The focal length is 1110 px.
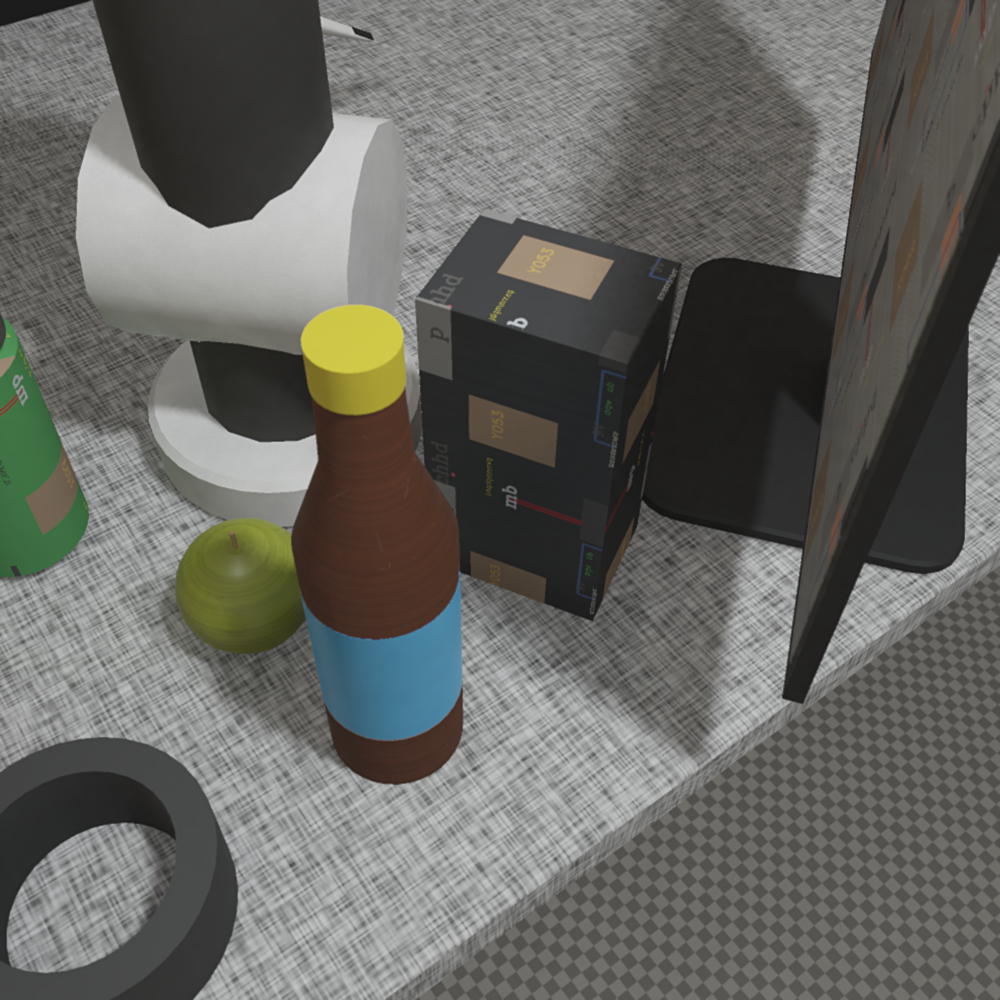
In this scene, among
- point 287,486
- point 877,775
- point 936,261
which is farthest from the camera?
point 877,775

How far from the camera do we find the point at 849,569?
1.168 feet

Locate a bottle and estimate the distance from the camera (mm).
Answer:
(377,558), 371 mm

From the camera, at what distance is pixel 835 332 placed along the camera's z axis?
1.752 ft

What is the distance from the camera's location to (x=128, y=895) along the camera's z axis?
453mm

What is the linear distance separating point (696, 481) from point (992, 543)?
0.508ft

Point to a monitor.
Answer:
[880,348]

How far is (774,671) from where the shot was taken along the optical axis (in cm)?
52.5

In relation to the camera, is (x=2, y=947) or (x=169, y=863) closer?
(x=2, y=947)

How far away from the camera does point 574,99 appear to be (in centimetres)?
85.0

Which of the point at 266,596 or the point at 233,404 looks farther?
the point at 233,404

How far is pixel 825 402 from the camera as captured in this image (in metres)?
0.505

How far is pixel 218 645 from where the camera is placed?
501 mm

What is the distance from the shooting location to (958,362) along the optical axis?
0.650 m

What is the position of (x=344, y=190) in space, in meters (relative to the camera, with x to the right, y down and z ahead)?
(-0.064, -0.128, 0.460)

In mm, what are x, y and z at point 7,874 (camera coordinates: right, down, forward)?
(-195, 148, 442)

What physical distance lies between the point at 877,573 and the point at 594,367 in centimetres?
22.8

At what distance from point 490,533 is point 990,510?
27.3 centimetres

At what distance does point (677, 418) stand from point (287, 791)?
29.0 centimetres
